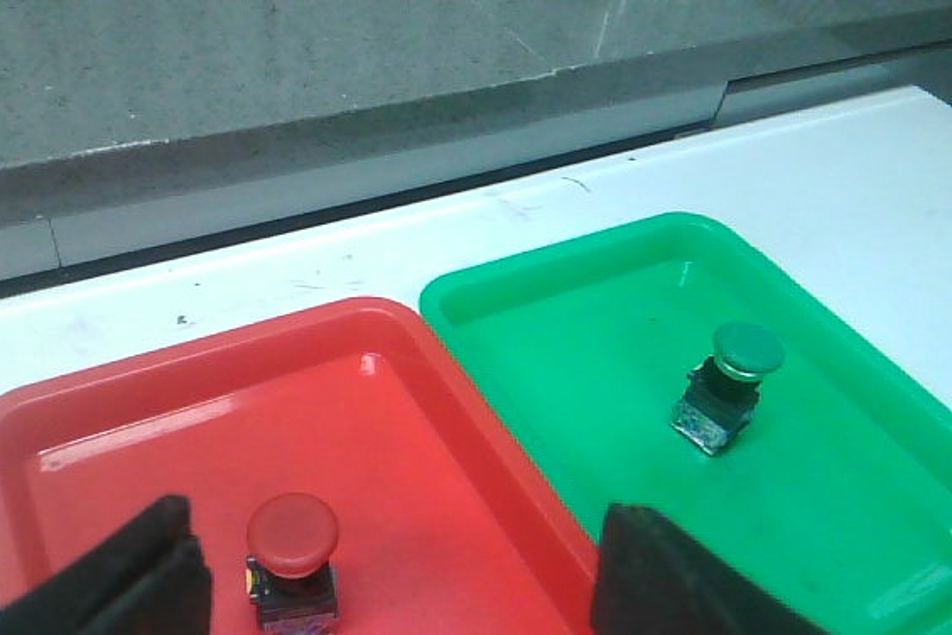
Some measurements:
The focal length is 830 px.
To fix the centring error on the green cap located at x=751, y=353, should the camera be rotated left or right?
right
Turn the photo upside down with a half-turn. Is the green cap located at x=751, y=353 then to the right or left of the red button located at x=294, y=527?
left
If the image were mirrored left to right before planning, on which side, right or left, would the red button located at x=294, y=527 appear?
right
